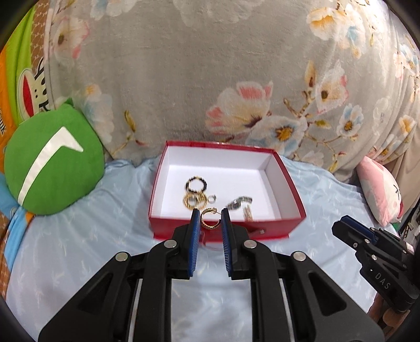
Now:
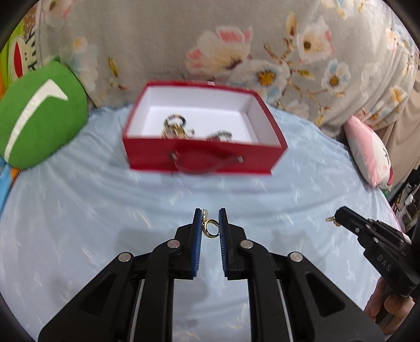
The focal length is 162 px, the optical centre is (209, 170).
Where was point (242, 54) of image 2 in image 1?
[262, 111]
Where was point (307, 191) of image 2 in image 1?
[321, 248]
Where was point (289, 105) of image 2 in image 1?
[305, 156]
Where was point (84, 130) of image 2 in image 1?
[103, 187]
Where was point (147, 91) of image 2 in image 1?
[166, 151]
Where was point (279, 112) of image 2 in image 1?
[295, 165]
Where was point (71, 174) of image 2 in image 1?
[93, 235]
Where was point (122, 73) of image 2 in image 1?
[139, 129]
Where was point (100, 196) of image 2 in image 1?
hidden
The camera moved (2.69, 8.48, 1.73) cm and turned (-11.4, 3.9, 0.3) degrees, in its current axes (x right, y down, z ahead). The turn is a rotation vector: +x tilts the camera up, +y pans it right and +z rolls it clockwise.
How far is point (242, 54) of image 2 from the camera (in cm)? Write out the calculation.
Match in image 1: (262, 111)
Lens distortion: too large to triangulate
Estimated depth ≈ 37.6 cm
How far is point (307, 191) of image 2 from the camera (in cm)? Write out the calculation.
Match in image 1: (321, 248)
Lens distortion: too large to triangulate
Estimated depth ≈ 35.6 cm
